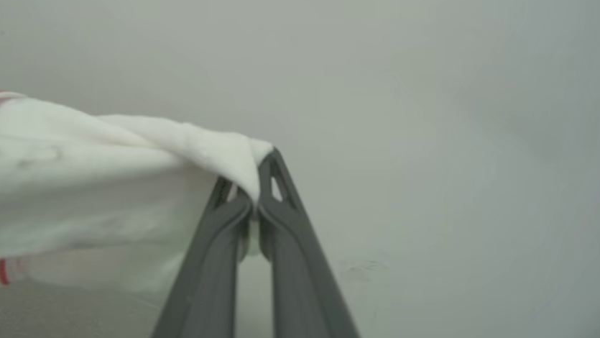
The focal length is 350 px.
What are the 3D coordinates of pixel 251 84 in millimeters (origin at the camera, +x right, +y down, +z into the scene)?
(-73, -129, 519)

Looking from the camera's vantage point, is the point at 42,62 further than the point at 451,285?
No

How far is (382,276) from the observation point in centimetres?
67.6

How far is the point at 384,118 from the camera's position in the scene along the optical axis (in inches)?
21.76

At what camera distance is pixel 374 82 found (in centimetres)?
52.9

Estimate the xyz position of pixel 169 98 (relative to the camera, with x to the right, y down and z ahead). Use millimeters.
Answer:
(-203, -111, 520)

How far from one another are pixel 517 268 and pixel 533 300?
86mm

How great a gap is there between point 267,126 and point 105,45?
10.92 inches

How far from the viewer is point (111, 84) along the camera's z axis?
505mm

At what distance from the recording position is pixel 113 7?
459mm

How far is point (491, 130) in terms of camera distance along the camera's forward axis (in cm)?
56.8

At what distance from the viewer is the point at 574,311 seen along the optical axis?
2.384ft

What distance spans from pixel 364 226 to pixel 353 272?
9.6cm

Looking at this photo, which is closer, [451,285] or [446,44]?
[446,44]

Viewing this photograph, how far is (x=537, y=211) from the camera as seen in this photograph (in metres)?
0.631

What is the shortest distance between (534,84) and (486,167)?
139 mm

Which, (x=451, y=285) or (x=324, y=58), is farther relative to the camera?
(x=451, y=285)

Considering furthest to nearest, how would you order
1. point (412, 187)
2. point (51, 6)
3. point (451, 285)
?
point (451, 285), point (412, 187), point (51, 6)

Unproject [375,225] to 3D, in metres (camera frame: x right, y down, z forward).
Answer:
(0.126, 0.094, 0.631)

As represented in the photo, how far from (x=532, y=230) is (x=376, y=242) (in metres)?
0.258

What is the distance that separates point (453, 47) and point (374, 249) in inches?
13.89

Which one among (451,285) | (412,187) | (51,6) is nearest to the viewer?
(51,6)

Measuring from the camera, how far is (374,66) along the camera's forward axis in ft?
1.702
